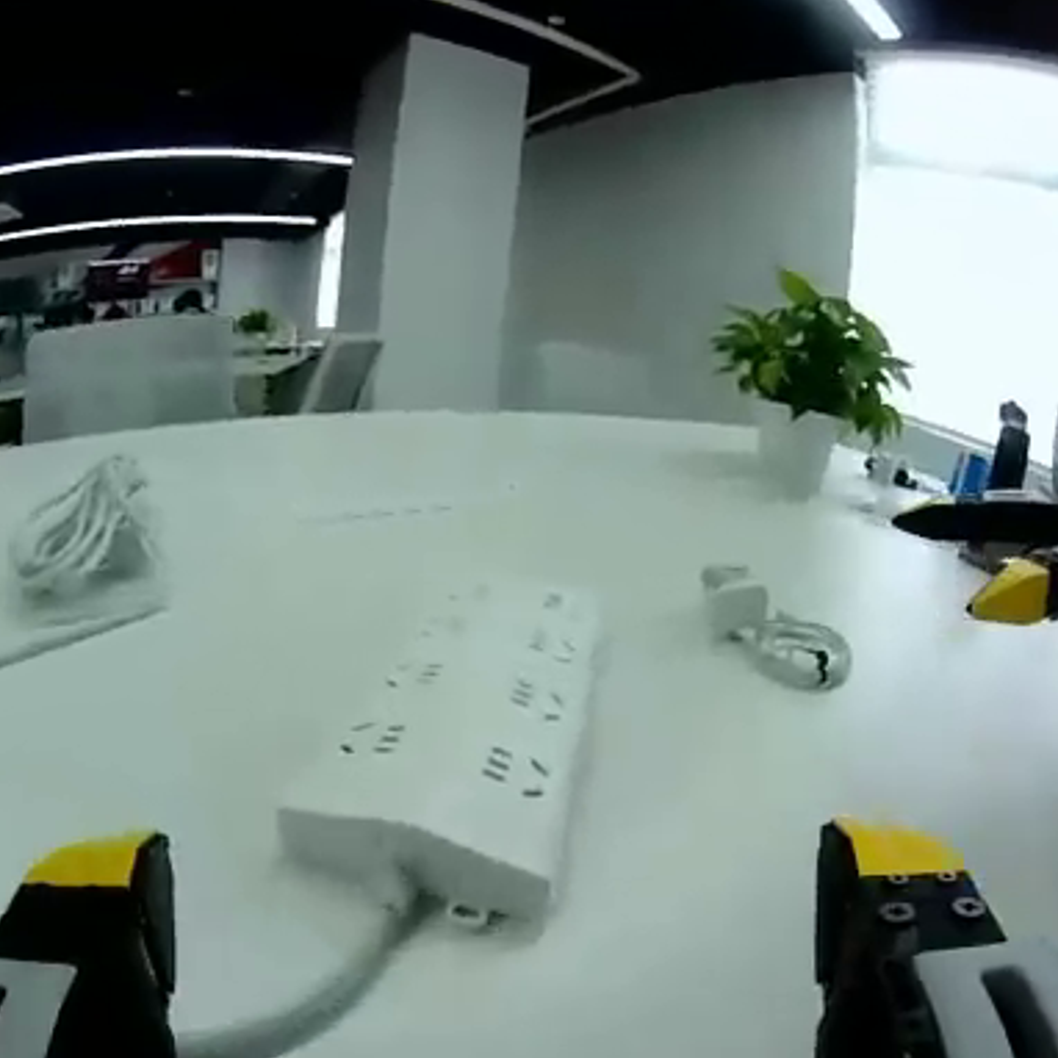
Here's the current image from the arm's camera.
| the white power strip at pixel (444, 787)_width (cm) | 9.9 |
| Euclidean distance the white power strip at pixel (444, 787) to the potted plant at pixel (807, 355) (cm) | 94.6 |
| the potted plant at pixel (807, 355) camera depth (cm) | 83.0 |
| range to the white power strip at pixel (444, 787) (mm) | 206 |
